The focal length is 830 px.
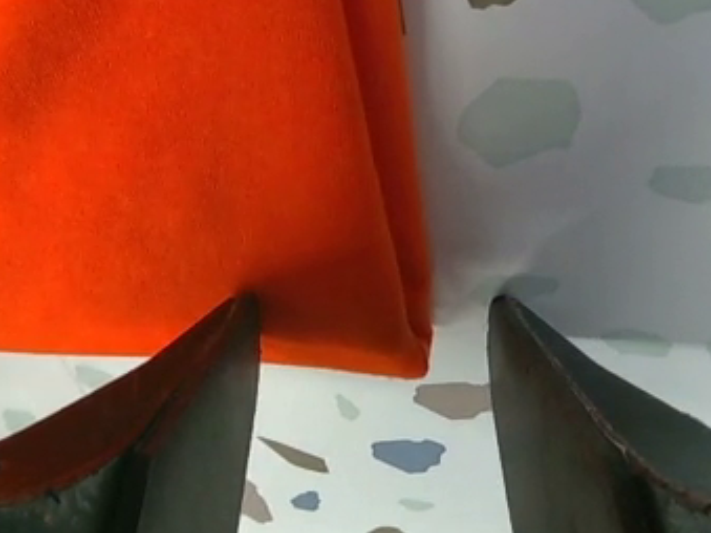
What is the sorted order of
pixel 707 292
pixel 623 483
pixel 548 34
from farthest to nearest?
1. pixel 707 292
2. pixel 548 34
3. pixel 623 483

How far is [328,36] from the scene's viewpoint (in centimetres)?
11.1

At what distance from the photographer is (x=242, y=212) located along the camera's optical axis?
0.442 ft

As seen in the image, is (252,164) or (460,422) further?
(460,422)

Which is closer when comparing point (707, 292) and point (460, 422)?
point (707, 292)

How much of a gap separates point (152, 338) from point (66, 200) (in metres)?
0.033

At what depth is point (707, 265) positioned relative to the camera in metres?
0.129

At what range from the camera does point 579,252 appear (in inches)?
5.32

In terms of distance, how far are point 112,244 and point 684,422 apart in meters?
0.097

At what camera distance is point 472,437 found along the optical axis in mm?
178

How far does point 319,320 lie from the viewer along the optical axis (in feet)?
0.483

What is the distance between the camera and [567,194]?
128mm

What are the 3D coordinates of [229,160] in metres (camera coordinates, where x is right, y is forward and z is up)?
(-0.020, 0.129, 0.017)

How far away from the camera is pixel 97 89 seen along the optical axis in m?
0.124

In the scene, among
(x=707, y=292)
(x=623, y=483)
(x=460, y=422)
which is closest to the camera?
(x=623, y=483)

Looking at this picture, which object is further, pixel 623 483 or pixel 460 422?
pixel 460 422

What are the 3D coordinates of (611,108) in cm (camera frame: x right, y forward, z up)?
(3.6, 11.5, 2.3)

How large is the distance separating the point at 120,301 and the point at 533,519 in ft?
0.272

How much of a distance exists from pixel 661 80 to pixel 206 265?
0.079 metres

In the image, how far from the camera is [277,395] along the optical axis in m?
0.190

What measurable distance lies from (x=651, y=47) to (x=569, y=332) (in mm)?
58

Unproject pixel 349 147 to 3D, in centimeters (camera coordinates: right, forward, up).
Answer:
(-0.1, 12.2, 1.8)
